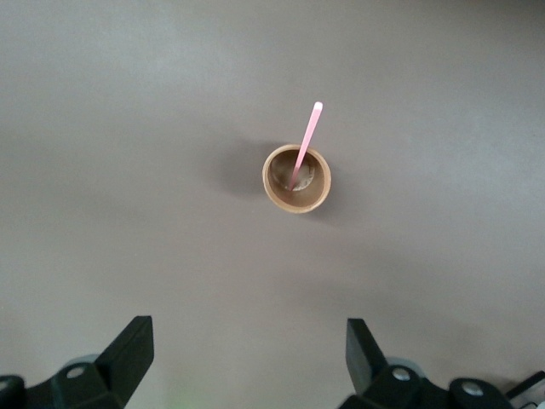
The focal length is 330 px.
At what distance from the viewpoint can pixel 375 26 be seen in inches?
18.35

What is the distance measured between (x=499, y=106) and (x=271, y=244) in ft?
1.326

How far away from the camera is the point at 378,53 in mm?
474

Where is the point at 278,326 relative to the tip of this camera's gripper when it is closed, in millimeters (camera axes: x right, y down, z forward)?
(18, 151, 410)

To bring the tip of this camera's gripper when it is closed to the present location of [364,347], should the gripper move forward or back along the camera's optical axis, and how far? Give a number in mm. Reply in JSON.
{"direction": "back", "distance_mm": 42}

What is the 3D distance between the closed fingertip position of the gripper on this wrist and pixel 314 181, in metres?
0.330

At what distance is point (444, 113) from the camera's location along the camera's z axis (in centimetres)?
48.9

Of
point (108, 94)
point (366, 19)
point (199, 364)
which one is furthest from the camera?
point (199, 364)

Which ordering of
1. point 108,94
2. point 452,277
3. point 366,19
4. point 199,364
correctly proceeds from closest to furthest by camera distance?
point 366,19 → point 108,94 → point 452,277 → point 199,364

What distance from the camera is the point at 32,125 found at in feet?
1.676

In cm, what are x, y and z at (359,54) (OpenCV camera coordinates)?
(12.3, -21.9, 47.5)

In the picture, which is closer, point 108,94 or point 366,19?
point 366,19

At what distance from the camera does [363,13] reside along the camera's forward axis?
46.3cm

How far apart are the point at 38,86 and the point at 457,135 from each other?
64.1 cm

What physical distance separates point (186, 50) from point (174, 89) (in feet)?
0.190

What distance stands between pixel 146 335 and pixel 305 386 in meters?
0.545

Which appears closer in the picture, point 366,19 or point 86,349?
point 366,19

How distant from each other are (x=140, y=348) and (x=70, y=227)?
0.501 m

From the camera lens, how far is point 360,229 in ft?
1.744

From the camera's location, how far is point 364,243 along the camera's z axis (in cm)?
53.6

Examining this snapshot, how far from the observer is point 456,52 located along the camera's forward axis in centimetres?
47.0

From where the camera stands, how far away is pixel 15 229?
549 millimetres

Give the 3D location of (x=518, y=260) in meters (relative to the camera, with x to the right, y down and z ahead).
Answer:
(0.399, 0.089, 0.534)

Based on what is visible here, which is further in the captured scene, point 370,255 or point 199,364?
point 199,364

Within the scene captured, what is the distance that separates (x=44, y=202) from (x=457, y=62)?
0.678m

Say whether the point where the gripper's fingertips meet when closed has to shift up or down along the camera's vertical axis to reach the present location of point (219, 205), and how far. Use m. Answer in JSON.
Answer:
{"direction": "up", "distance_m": 0.060}

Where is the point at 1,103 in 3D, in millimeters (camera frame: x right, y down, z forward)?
(-422, -158, 505)
